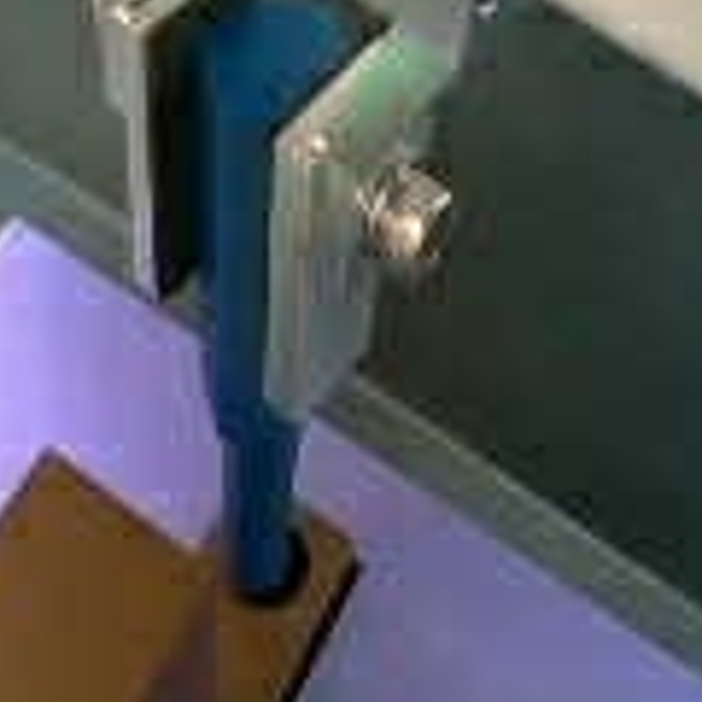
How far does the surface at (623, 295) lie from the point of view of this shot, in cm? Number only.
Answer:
27.2
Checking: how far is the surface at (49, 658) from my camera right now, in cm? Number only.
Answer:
11.3
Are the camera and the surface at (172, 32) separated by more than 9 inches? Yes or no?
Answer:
No.
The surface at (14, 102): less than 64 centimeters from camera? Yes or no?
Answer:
Yes.
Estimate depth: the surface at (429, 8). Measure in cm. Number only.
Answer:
11.0
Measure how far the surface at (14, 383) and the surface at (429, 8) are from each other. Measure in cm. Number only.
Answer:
16.3
